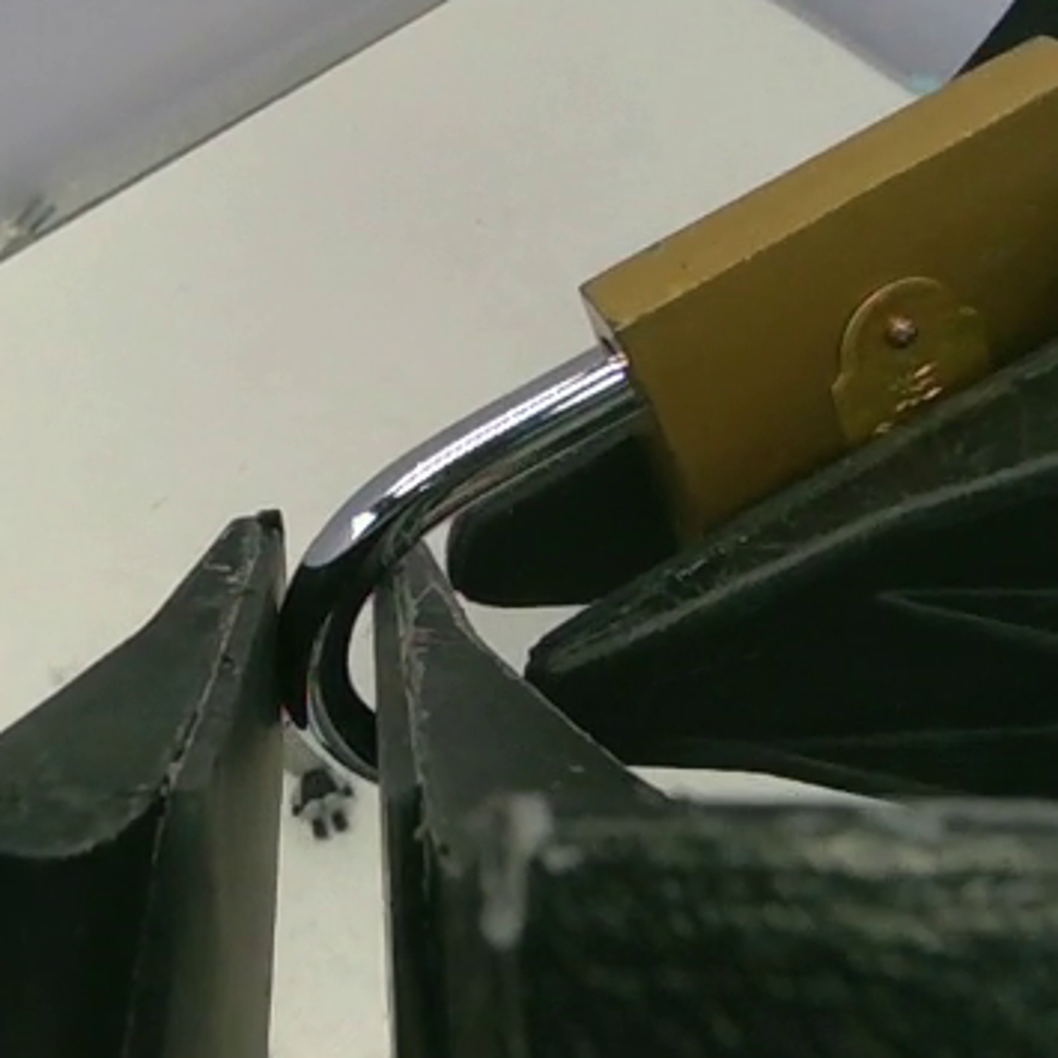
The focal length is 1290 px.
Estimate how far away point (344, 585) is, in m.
0.13
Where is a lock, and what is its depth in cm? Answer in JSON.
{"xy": [809, 314], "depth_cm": 12.3}
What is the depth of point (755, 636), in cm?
12.2
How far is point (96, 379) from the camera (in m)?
0.74
